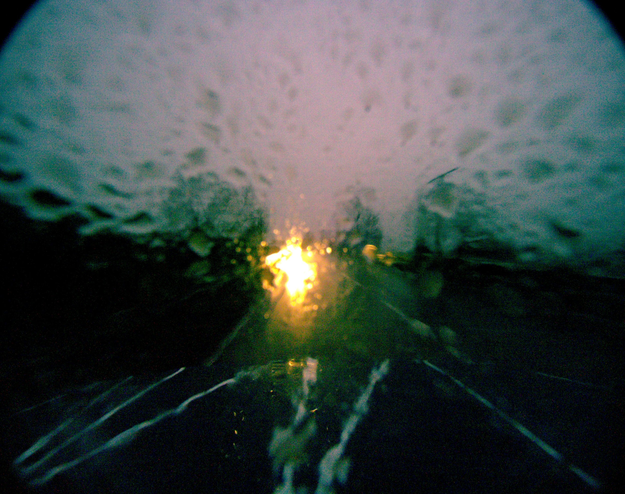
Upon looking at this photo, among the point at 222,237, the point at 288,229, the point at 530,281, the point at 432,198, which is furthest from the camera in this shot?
the point at 222,237

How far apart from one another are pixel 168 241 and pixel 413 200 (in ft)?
91.2

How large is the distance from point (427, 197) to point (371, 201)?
46.0 meters

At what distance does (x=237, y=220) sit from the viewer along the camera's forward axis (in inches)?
1376

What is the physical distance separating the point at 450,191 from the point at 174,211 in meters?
34.0

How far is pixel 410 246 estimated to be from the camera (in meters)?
47.9

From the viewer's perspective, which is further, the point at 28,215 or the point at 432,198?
the point at 432,198

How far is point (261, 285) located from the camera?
10.2 meters

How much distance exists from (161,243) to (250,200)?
41.0ft

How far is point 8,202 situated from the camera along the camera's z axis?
9571 millimetres

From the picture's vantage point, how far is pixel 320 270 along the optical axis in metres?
2.66

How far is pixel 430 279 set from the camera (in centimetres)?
958

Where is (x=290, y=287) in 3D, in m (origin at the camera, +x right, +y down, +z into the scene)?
(-0.96, 1.55, 8.96)

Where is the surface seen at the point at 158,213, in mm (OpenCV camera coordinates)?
(-19389, -4445, 27347)

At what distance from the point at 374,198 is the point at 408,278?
2255 inches

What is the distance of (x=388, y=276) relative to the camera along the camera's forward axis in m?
10.8

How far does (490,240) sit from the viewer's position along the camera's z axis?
3376cm

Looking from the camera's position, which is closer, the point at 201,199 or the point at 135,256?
the point at 135,256

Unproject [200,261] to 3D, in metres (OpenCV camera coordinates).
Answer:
(-11.25, 1.22, 21.73)

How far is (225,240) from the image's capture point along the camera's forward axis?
29.9 meters

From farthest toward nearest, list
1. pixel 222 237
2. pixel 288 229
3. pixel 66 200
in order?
pixel 66 200 → pixel 222 237 → pixel 288 229

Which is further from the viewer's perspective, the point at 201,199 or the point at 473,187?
the point at 473,187

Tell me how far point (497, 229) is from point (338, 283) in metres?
34.1
